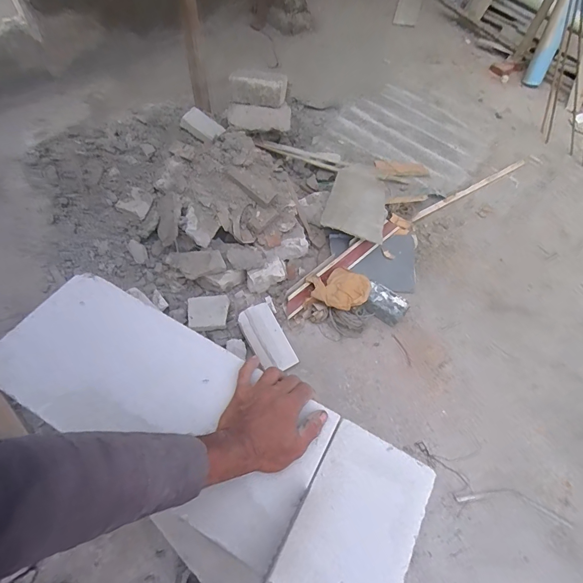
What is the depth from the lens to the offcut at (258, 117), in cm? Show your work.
Edge pixels: (227, 118), (291, 117)
Real size across the view ≈ 21.1 cm
Size in pixels = √((291 - 227)² + (118 - 117)²) = 64 px
Focal length ≈ 380 px
Depth = focal length · real size / size in pixels = 380 · 21.1 / 64 = 125.3 cm
